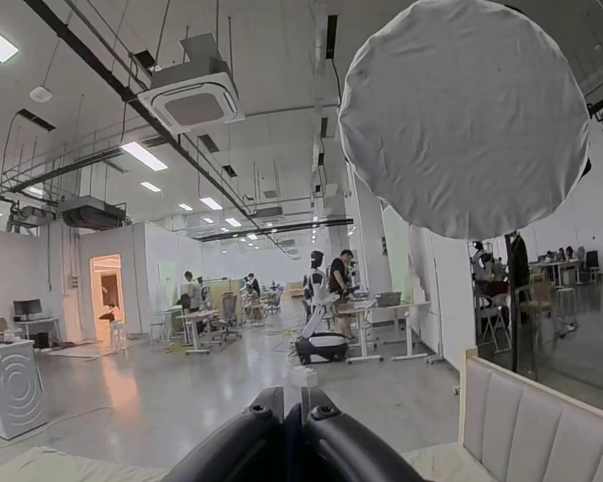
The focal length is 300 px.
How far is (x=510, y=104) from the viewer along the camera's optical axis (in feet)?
2.123

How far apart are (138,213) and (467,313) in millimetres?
6486

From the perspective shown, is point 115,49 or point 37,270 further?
point 37,270

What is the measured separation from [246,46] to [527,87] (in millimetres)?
3940

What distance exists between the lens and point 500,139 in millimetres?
721

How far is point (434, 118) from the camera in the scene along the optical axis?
0.769 m

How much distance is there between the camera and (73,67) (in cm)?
292.2

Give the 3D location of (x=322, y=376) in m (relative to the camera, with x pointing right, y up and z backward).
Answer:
(0.243, -1.505, -3.097)

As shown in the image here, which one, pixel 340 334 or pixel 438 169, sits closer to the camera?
pixel 438 169

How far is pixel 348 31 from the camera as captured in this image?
3.358 m

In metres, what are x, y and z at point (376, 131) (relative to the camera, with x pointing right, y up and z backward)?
(0.231, 0.341, -0.871)

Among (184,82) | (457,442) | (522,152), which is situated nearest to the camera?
(522,152)

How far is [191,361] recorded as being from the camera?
162.51 inches

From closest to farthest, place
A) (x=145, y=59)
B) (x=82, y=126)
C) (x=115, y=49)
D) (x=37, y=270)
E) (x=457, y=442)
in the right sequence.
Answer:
(x=457, y=442) → (x=115, y=49) → (x=145, y=59) → (x=82, y=126) → (x=37, y=270)

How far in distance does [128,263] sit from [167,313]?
1.389 m

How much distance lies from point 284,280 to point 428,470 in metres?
5.307

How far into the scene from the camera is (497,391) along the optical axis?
2.213ft

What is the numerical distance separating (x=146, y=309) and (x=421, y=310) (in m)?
5.164

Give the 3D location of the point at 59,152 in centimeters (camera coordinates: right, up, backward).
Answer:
(-477.4, 187.3, -452.9)

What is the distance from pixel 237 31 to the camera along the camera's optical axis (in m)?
3.253

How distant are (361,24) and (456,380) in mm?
4280

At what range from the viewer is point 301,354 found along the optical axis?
357.1 cm

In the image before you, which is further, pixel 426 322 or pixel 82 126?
pixel 82 126
